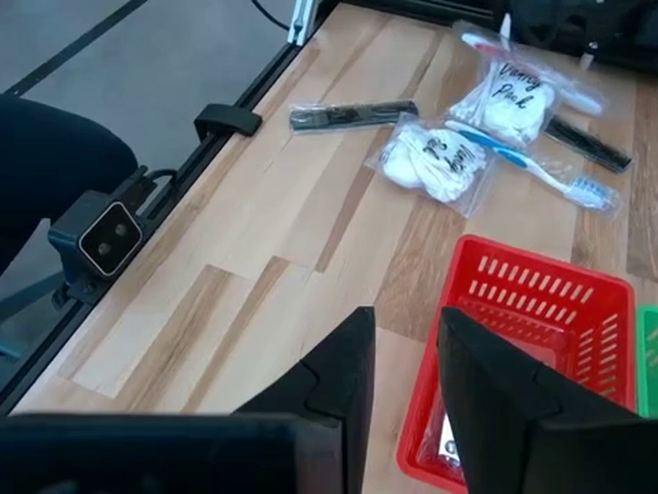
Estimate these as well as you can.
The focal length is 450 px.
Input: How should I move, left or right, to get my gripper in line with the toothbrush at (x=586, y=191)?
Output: Right.
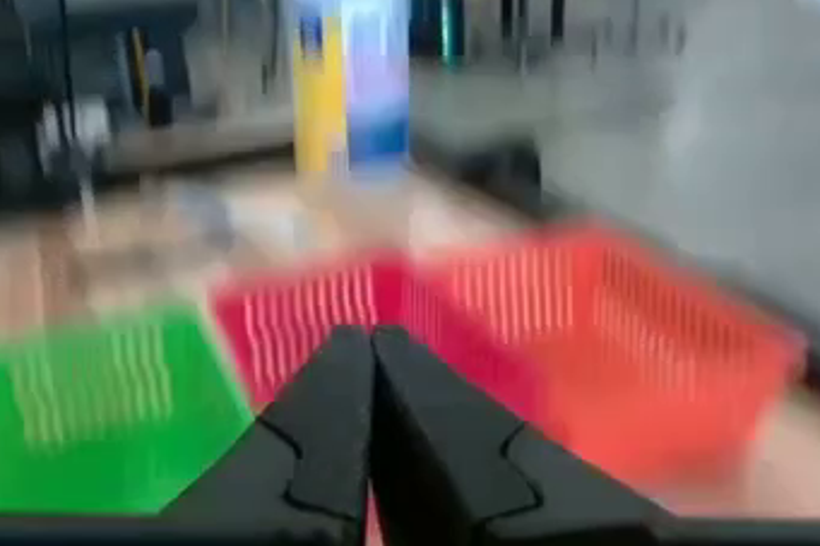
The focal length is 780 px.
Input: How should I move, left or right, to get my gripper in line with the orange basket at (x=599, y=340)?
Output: Right.
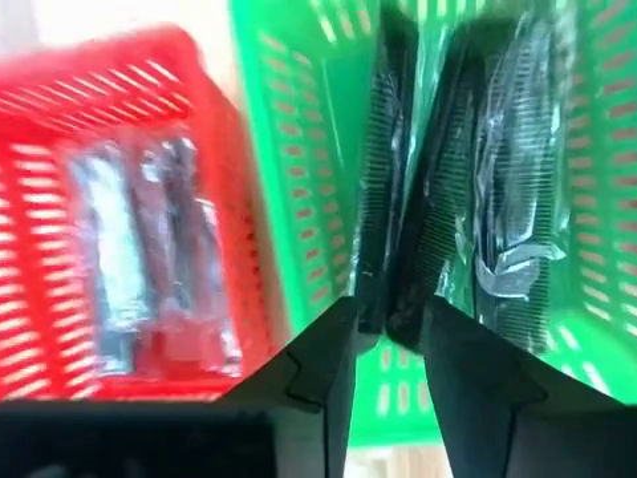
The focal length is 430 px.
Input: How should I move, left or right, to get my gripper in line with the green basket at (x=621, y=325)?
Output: Right.
